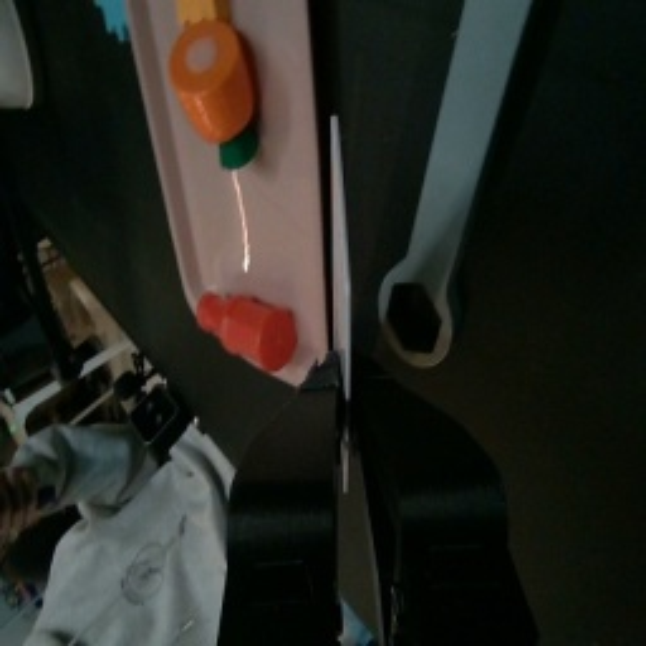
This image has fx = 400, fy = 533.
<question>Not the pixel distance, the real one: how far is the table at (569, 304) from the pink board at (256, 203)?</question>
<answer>0.152 metres.</answer>
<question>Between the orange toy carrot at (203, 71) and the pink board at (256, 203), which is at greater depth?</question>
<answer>The pink board.</answer>
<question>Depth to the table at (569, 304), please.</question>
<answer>0.126 metres.</answer>
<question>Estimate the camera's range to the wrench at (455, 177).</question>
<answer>0.136 metres.</answer>
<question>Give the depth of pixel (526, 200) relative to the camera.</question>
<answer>0.126 metres.</answer>
